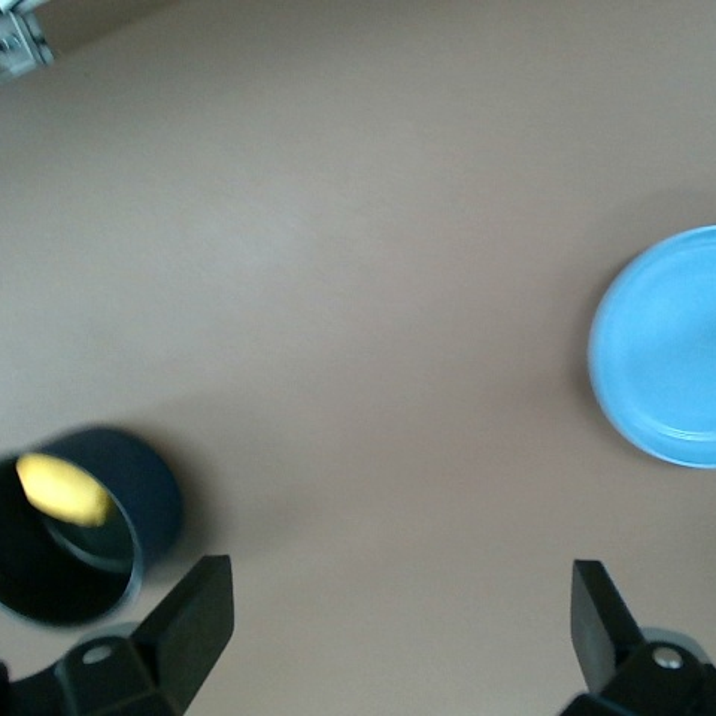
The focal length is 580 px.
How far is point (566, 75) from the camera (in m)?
0.446
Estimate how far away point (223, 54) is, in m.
0.470
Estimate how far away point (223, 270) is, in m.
0.510
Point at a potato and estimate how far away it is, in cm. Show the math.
Pixel: (63, 488)
Edges: (15, 467), (107, 513)
Apparent size = √((107 − 15)² + (513 − 467)²) = 103 px
Real size ≈ 8.8 cm
Depth = focal length × real size / apparent size = 580 × 8.8 / 103 = 49.6 cm
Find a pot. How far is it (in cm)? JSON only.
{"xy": [142, 482], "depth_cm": 51.1}
